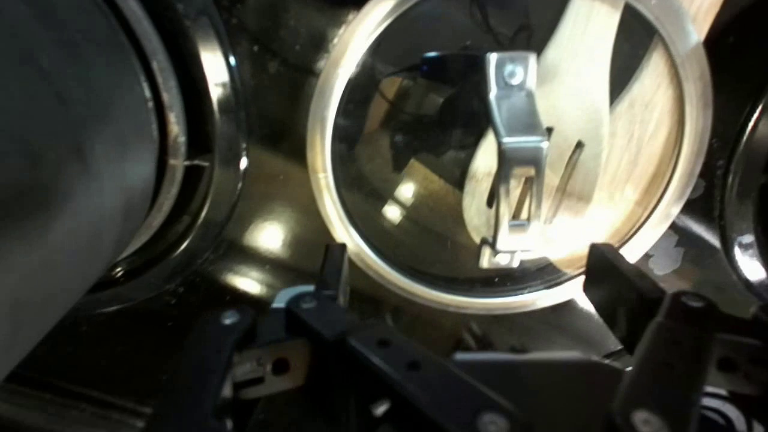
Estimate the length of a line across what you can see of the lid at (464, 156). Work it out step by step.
True span ≈ 17.9 cm
Endpoints: (308, 156), (701, 156)
Span in pixels = 701 - 308 = 393 px
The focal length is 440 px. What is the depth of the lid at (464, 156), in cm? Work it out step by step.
Distance = focal length × true span / span in pixels = 440 × 17.9 / 393 = 20.0 cm
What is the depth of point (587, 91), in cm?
18.9
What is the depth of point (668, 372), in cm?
8.3
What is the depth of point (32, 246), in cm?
11.5
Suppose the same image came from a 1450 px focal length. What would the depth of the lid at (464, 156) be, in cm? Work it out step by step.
Distance = focal length × true span / span in pixels = 1450 × 17.9 / 393 = 66.0 cm
